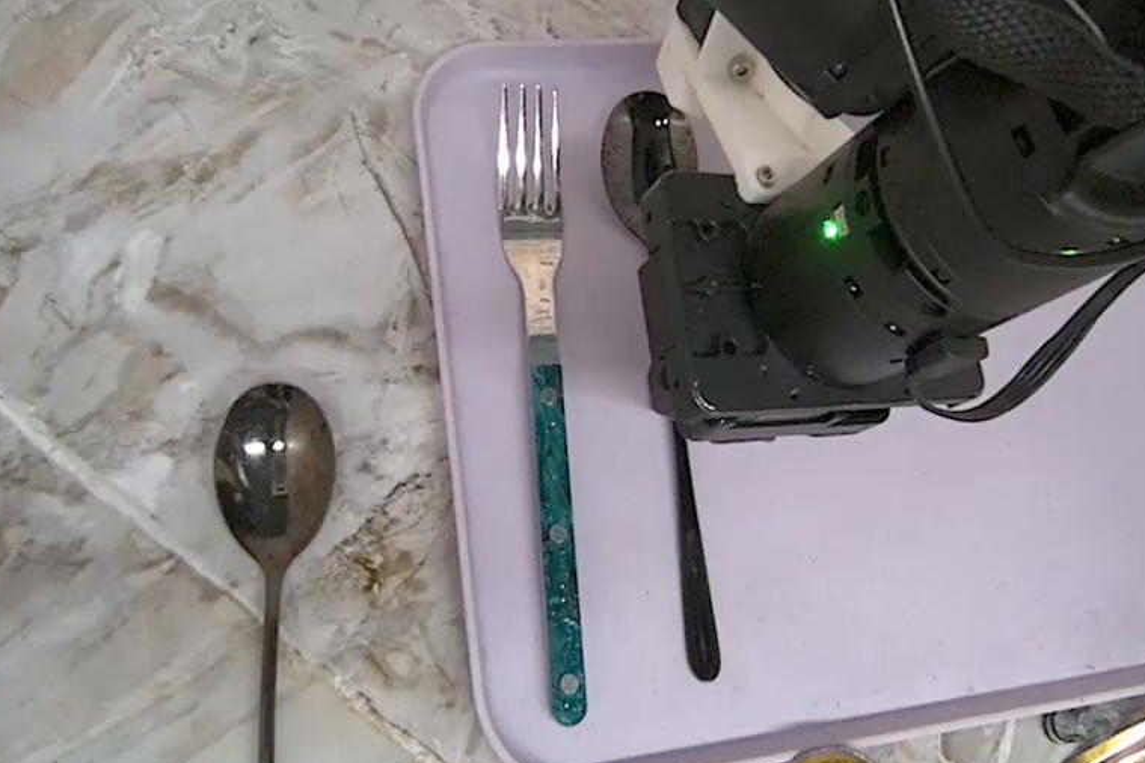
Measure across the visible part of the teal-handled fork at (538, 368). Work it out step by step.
Actual size ≈ 22.2 cm
Opposite edges: (525, 86), (555, 717)
Size in the image = √((555 − 525)² + (717 − 86)²) = 632 px
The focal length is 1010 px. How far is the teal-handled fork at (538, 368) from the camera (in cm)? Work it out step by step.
Distance = focal length × actual size / size in the image = 1010 × 22.2 / 632 = 35.5 cm
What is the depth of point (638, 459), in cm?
36.0
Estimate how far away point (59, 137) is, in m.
0.362
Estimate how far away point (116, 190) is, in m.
0.360
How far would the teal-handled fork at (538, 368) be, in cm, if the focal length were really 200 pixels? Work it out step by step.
Distance = focal length × actual size / size in the image = 200 × 22.2 / 632 = 7.0 cm
